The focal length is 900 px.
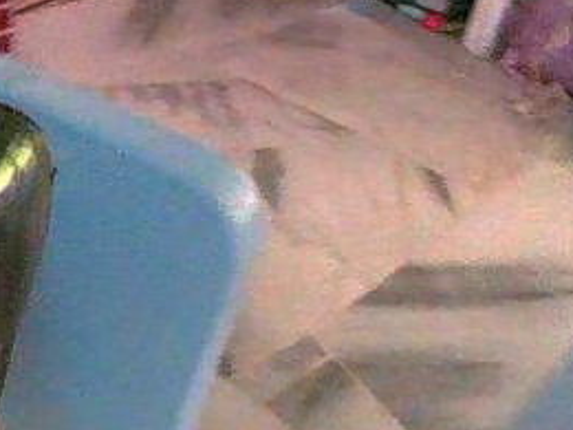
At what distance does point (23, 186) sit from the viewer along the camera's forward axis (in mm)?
91

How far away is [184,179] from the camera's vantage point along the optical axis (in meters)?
0.364

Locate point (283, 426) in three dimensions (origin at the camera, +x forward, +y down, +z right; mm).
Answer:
(1016, 229, -4)

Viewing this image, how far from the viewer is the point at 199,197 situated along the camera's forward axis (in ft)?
1.191

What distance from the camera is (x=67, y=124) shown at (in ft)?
1.234

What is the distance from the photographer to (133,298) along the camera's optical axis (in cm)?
38.7

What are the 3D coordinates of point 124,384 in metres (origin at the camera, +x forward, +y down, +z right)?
(0.405, 0.074, -0.072)

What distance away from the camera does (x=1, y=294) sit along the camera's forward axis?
0.283 feet

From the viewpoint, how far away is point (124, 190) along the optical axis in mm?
374

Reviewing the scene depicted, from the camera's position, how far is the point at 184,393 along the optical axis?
0.396 m

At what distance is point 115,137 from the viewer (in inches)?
14.63
